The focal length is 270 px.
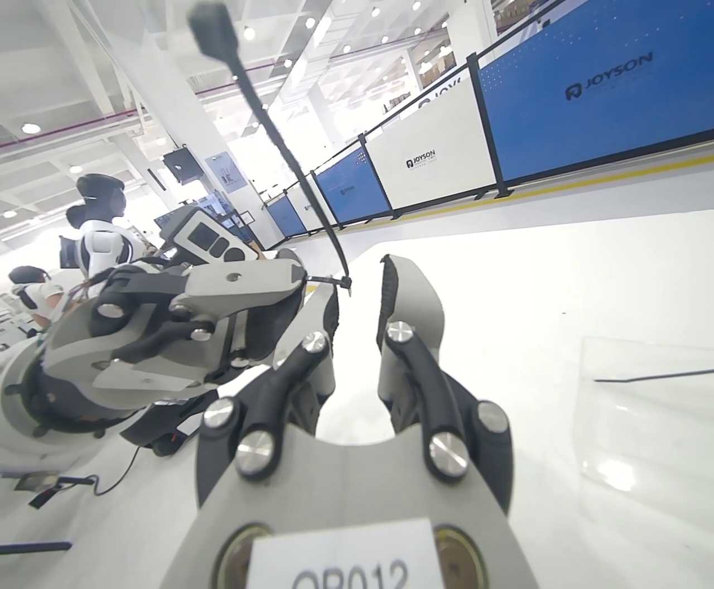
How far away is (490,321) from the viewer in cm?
32.2

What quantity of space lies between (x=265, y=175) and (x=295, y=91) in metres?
2.239

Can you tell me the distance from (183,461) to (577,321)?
6.772ft

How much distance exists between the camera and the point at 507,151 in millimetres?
2018

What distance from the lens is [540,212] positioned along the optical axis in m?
1.675

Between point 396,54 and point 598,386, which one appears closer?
point 598,386

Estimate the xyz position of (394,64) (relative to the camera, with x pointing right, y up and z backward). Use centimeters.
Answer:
(79.7, 506.6, -580.3)

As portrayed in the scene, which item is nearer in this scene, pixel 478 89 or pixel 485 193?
pixel 478 89

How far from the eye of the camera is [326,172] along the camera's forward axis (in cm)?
342.9

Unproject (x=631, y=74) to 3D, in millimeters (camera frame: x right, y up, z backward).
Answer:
(1533, 1185, -1407)

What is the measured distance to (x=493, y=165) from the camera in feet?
7.022

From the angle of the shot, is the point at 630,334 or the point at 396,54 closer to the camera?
the point at 630,334

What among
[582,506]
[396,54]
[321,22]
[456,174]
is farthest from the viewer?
[396,54]

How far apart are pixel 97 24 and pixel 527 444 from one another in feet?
21.232

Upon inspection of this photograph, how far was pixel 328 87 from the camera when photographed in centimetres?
570.1

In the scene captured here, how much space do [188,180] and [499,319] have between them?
5.483 meters

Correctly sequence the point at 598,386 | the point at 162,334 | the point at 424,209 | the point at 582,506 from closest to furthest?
the point at 162,334 → the point at 582,506 → the point at 598,386 → the point at 424,209

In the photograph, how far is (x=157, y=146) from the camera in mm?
5130

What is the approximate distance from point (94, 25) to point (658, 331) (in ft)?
21.305

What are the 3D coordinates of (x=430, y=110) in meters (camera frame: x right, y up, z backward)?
(0.616, 1.505, -2.181)

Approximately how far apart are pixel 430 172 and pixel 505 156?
67.6 centimetres

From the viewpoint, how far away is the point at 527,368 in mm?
250

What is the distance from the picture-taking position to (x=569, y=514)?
0.519ft
